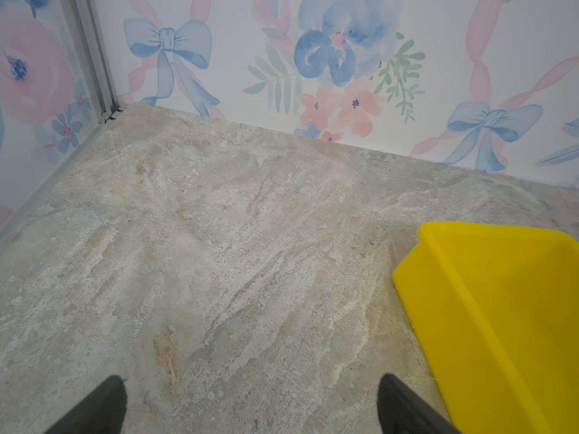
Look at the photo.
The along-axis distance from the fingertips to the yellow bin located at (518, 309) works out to 0.167 meters.
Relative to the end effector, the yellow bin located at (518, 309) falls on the right.
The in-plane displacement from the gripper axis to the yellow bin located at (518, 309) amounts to 0.306 meters right and 0.114 meters down.
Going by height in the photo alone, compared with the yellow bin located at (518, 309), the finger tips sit lower.
